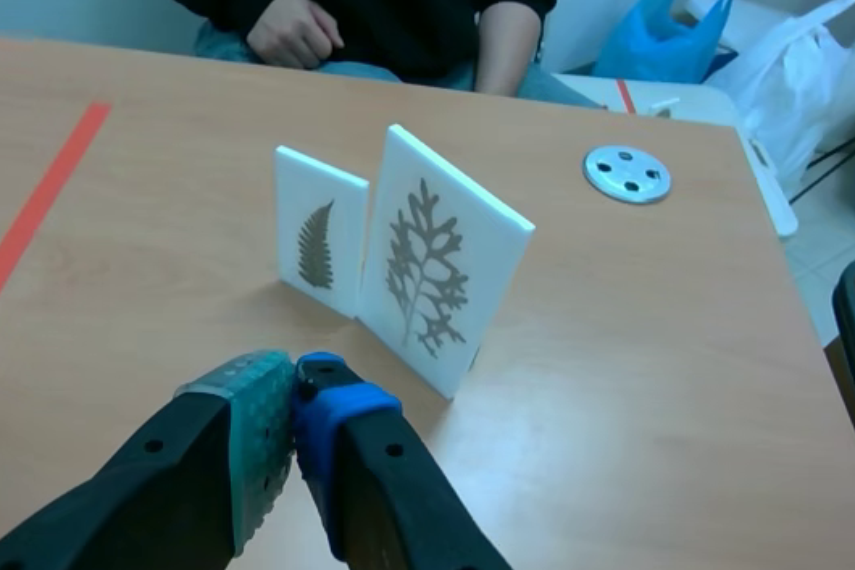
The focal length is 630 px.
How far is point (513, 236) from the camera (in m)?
0.297
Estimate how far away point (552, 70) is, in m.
1.789
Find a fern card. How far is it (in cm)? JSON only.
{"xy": [323, 234], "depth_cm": 40.1}
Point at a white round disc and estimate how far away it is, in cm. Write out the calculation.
Pixel: (629, 171)
Edge pixels: (584, 174), (670, 174)
Size in the image = 670 - 584 = 86 px
True size ≈ 7.8 cm
Distance from the camera = focal length × true size / size in the image = 630 × 7.8 / 86 = 57.1 cm
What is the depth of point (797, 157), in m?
1.555
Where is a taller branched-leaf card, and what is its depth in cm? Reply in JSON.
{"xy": [441, 260], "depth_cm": 34.5}
